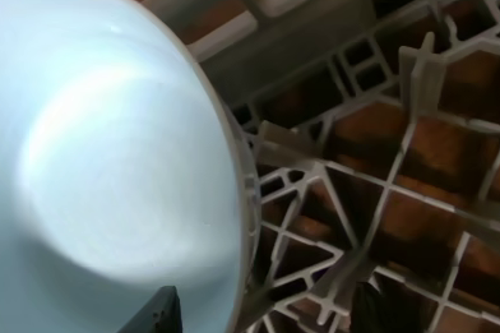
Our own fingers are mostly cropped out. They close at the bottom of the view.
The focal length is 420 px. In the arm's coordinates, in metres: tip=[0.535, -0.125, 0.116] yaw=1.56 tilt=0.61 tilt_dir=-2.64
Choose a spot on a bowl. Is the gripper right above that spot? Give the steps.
Bowl: pixel (59, 157)
Spot straight below the gripper: (342, 264)
Offset right in the picture ≈ -0.086 m
Offset up in the picture ≈ 0.043 m
Picture right, in the arm's axes = (cos(yaw), sin(yaw)) = (cos(1.56), sin(1.56)) = (0.011, 1.000)
Picture up, in the arm's axes = (-sin(yaw), cos(yaw)) = (-1.000, 0.011)
Move = offset right × picture right + offset up × picture up = -0.086 × (0.011, 1.000) + 0.043 × (-1.000, 0.011) = (-0.044, -0.086) m
Goal = tip + move = (0.535, -0.125) + (-0.044, -0.086) = (0.491, -0.211) m
Distance to move = √((-0.044)² + (-0.086)²) = 0.097 m
Lined up (within 0.02 m)? 0.097 ≥ 0.02, so no
